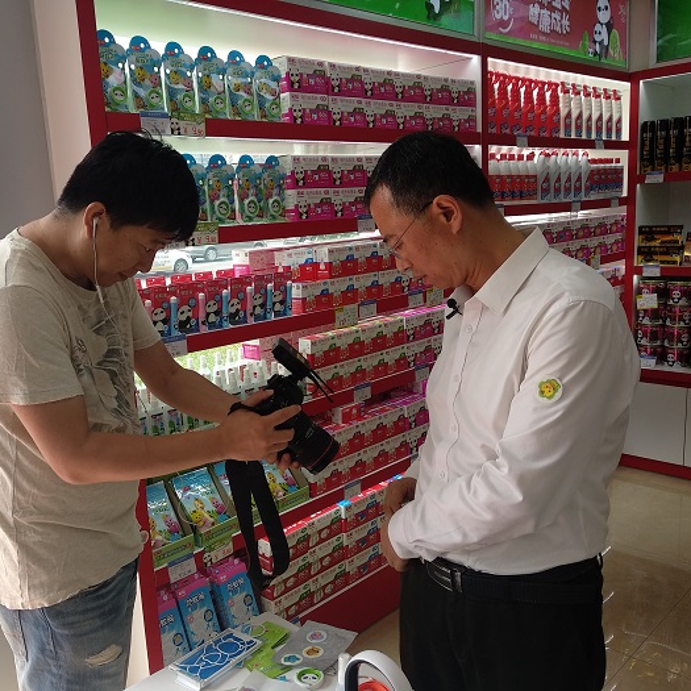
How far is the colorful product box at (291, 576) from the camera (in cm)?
243.7
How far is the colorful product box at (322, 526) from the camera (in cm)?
252.0
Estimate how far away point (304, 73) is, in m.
2.220
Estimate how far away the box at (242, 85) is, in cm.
206.9
